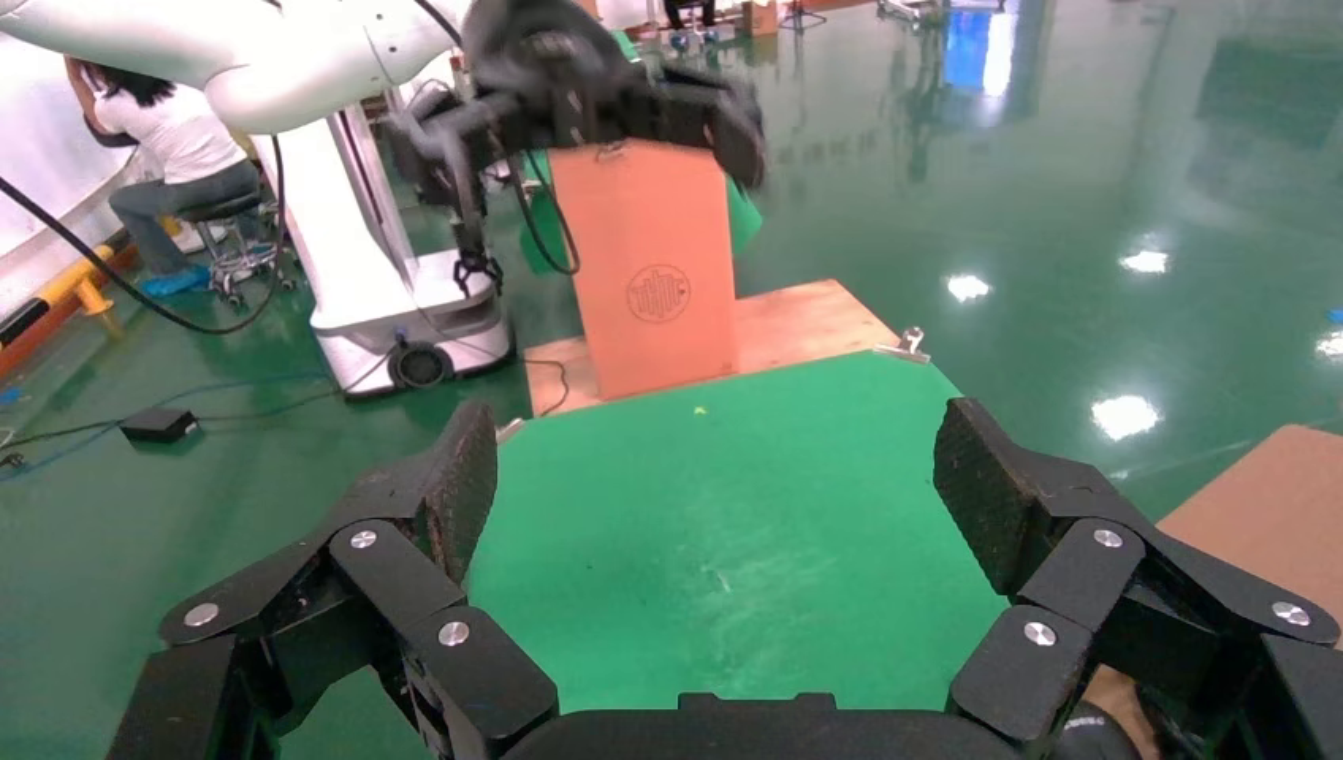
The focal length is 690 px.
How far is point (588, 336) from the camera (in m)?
1.71
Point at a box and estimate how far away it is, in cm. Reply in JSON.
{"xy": [640, 197], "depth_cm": 152.3}
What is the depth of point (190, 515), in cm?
193.0
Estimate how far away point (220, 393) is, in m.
2.41
